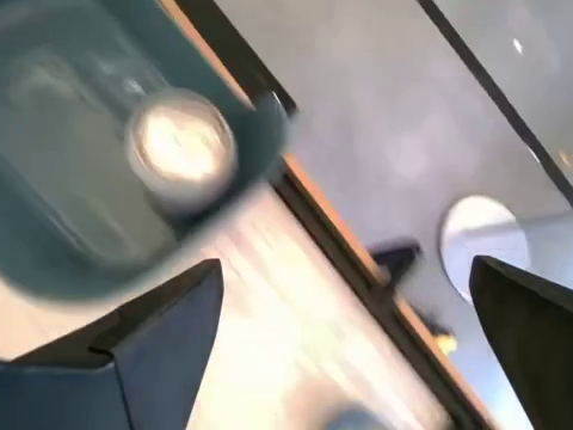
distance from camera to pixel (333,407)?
Approximately 36.5 cm
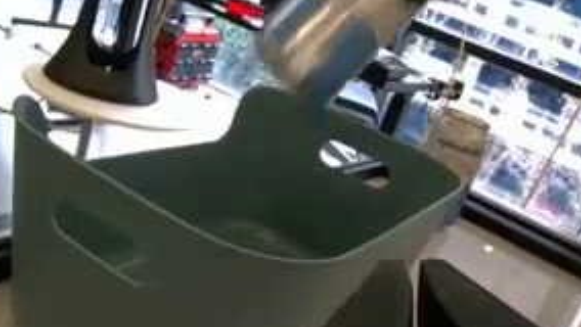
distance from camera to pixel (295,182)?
Approximately 52.3 cm
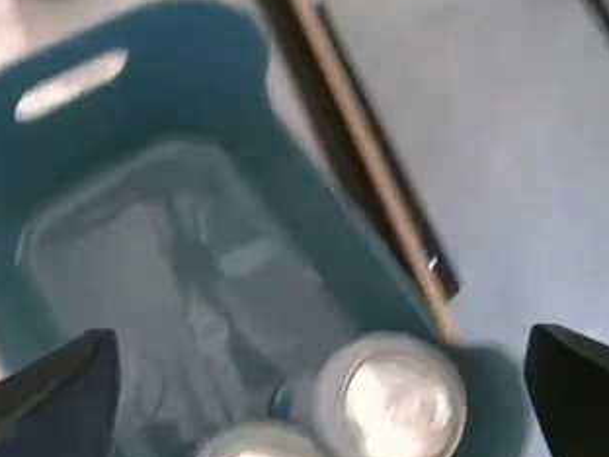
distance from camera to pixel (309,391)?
Approximately 28.9 cm
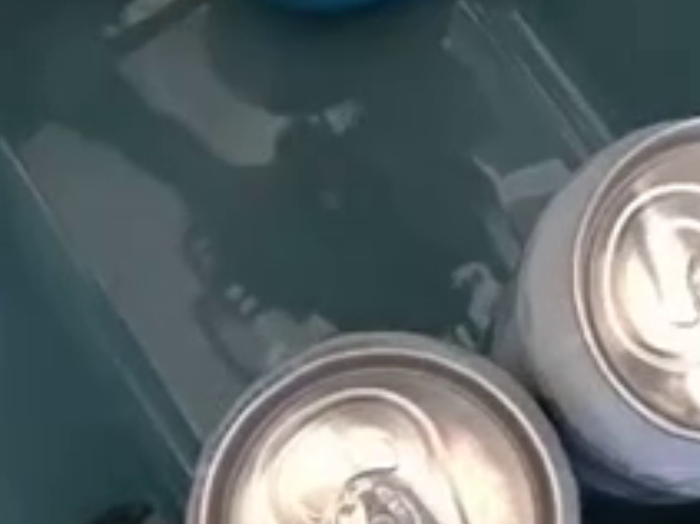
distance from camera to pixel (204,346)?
Approximately 30.0 cm
